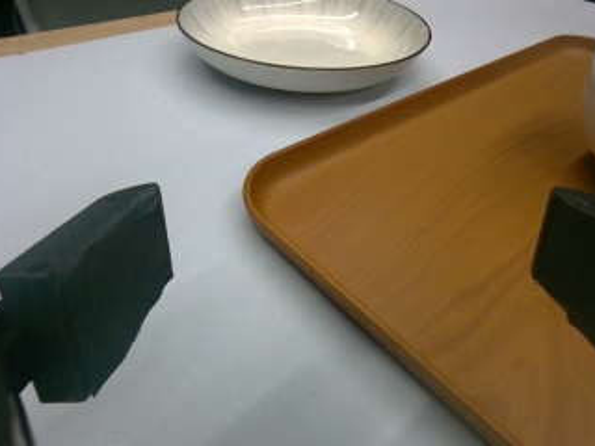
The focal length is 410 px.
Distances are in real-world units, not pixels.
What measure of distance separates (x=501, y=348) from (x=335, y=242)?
0.237ft

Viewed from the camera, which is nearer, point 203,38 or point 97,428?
point 97,428

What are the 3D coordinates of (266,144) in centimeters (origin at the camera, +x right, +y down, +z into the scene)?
(-1.6, -4.4, 22.5)

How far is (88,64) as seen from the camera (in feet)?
0.964

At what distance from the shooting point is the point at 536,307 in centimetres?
14.5

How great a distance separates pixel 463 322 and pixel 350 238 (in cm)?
5.5

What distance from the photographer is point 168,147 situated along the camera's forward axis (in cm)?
21.8

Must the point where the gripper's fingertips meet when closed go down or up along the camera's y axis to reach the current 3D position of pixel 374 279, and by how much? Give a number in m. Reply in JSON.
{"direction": "down", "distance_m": 0.026}

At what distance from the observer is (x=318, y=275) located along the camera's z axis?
144mm

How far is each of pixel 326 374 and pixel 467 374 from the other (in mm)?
45

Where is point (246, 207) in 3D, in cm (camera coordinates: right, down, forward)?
(-2.1, -0.7, 16.8)

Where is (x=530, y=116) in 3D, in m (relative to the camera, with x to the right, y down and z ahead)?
(0.155, -0.071, 0.257)

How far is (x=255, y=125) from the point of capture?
0.785ft

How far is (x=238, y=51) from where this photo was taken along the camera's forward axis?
0.311m

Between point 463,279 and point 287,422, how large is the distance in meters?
0.086

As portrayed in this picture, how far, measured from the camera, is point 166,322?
5.49 inches

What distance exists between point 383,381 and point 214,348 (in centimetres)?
5.5

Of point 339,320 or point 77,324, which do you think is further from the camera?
point 339,320

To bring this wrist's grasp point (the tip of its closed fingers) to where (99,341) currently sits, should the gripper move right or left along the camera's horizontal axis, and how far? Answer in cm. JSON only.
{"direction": "left", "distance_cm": 4.3}

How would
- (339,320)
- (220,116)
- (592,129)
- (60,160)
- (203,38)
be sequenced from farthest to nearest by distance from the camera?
(203,38)
(220,116)
(60,160)
(592,129)
(339,320)

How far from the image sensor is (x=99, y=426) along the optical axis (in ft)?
0.375

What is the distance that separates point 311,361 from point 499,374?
6.1cm

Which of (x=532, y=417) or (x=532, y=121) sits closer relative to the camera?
(x=532, y=417)

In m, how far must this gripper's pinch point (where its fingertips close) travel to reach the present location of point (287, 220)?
0.071

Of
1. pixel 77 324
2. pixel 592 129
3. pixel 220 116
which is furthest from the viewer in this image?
pixel 220 116

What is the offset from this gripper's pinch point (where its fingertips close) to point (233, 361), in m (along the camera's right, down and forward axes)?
(-0.032, 0.049, 0.023)

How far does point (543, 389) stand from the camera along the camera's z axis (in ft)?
0.401
